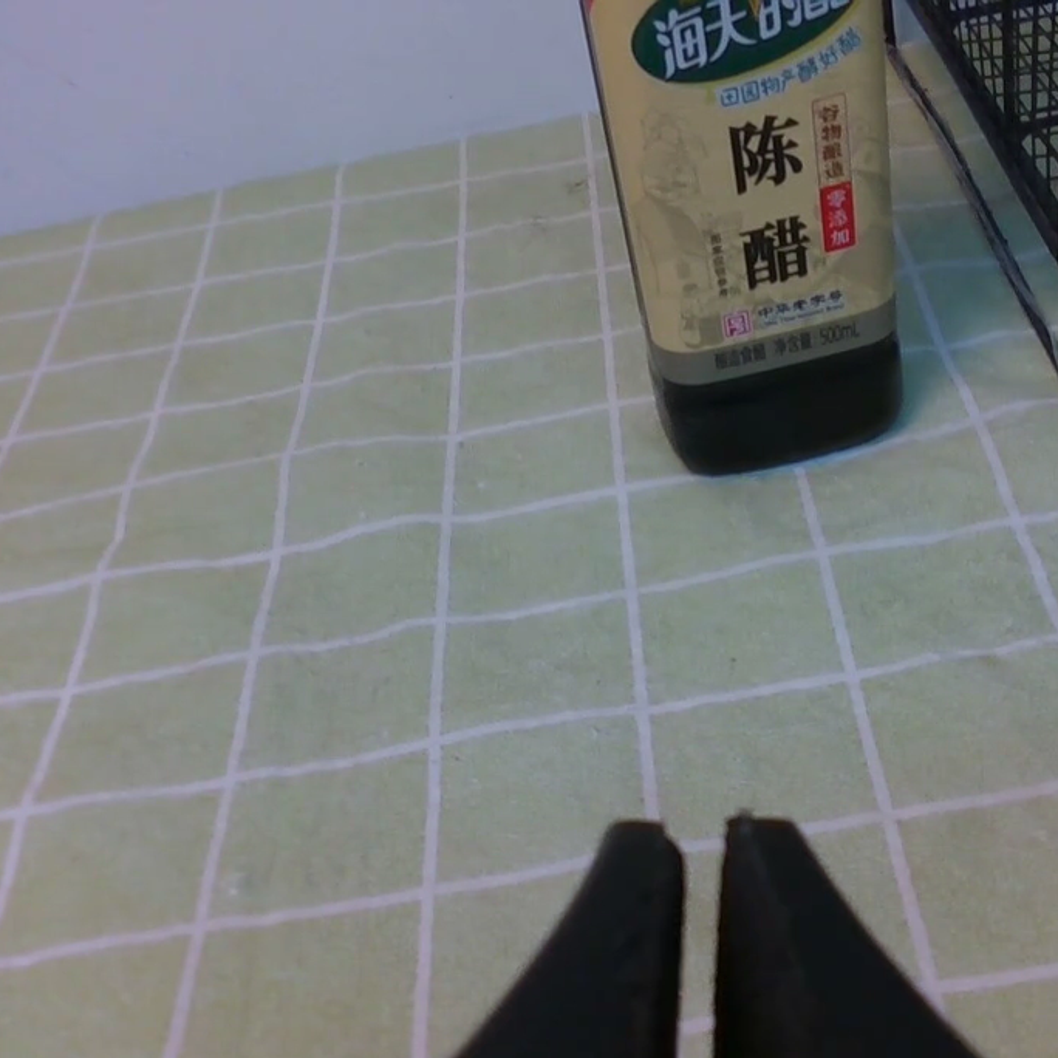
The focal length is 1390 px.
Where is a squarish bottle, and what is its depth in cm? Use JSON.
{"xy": [735, 79], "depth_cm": 31.6}
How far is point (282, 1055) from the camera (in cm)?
28.1
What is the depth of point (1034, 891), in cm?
28.1
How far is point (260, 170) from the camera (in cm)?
56.5
